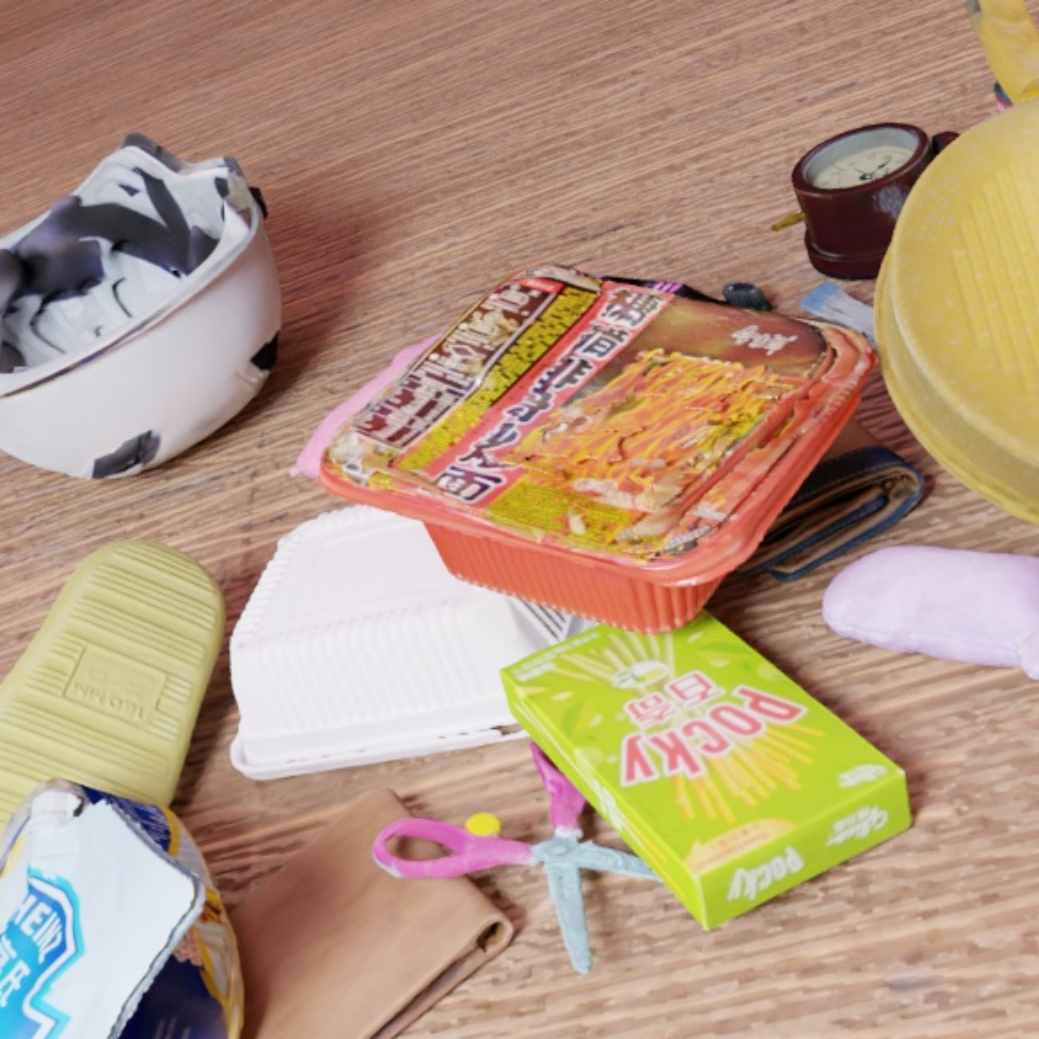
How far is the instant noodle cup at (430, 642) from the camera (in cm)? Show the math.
Opposite edges: (235, 623), (590, 623)
Actual span ≈ 15.7 cm
Apparent span = 590 − 235 = 355 px
Focal length ≈ 1630 px
Depth = focal length × actual span ÷ apparent span = 1630 × 15.7 ÷ 355 = 72.1 cm
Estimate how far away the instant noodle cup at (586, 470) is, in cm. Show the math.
Opposite edges: (296, 470), (872, 362)
Actual span ≈ 23.5 cm
Apparent span = √((872 − 296)² + (470 − 362)²) = 586 px
Depth = focal length × actual span ÷ apparent span = 1630 × 23.5 ÷ 586 = 65.4 cm
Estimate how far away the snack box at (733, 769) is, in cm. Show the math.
Opposite edges: (596, 624), (824, 871)
Actual span ≈ 12.3 cm
Apparent span = √((824 − 596)² + (871 − 624)²) = 336 px
Depth = focal length × actual span ÷ apparent span = 1630 × 12.3 ÷ 336 = 59.7 cm
